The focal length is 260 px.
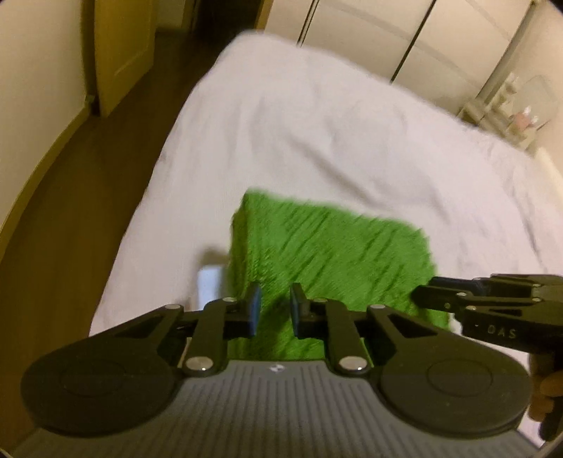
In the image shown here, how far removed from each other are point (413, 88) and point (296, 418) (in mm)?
2295

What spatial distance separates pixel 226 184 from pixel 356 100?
50.9cm

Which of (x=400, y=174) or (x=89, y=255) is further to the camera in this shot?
(x=89, y=255)

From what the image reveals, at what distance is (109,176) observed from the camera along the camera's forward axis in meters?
1.154

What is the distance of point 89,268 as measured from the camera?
2.947 feet

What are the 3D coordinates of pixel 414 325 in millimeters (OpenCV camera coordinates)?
(47, 34, 77)

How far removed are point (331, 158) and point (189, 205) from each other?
0.889 feet

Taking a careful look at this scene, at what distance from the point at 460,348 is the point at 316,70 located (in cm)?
85.6

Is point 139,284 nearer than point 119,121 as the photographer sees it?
Yes

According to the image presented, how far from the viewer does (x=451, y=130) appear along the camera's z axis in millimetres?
902

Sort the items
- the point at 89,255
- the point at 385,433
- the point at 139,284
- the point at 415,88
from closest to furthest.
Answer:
the point at 385,433 → the point at 139,284 → the point at 89,255 → the point at 415,88

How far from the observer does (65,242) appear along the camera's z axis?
0.911 metres

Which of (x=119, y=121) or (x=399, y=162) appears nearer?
(x=399, y=162)

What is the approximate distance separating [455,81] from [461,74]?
9.2 cm

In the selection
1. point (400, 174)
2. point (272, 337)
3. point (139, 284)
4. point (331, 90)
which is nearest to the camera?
point (272, 337)

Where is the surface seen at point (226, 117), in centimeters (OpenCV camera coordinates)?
(-9.7, -20.2, 45.6)

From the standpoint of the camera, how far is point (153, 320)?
0.083 metres

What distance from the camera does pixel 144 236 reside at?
28.9 cm

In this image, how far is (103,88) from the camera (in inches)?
47.57

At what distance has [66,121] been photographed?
1135mm

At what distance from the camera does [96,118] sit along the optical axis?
133.8cm

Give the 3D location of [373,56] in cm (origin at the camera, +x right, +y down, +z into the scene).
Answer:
(70.1, -124.4, 155.0)

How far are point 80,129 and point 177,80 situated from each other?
886 mm
